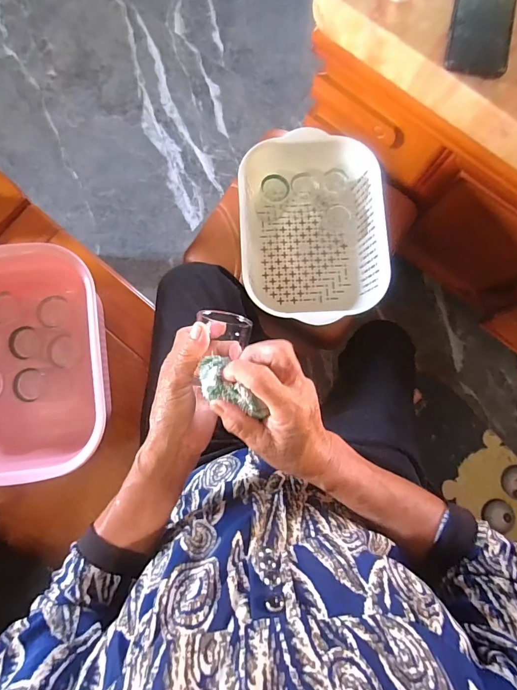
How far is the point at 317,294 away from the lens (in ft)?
2.158

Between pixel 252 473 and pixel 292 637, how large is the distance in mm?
182

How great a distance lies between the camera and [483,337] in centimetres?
95.2

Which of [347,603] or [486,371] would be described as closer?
[347,603]

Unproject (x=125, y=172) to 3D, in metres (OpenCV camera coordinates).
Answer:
(-0.365, -0.474, 1.025)

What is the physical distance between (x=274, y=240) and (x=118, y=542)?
51.4 centimetres

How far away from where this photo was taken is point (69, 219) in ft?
3.333

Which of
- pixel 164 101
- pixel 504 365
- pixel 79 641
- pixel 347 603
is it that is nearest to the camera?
pixel 347 603

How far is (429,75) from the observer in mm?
489

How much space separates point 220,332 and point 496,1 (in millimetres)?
550

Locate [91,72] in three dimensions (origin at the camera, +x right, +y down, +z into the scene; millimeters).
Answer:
(-485, -789, 1079)

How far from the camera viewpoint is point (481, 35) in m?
0.466

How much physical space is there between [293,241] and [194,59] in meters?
0.830

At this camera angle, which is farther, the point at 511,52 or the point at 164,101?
the point at 164,101

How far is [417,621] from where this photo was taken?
9.06 inches

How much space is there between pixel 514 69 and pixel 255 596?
0.638 metres

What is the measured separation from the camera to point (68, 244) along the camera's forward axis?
1.984 ft

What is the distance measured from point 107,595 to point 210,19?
1.453 meters

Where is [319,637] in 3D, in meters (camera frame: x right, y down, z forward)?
(0.035, 0.169, 0.221)

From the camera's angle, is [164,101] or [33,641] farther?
[164,101]

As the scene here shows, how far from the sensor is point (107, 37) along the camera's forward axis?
1.107m

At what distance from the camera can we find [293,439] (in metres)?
0.298

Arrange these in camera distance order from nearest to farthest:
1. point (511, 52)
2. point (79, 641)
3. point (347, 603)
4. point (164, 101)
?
point (347, 603) → point (79, 641) → point (511, 52) → point (164, 101)
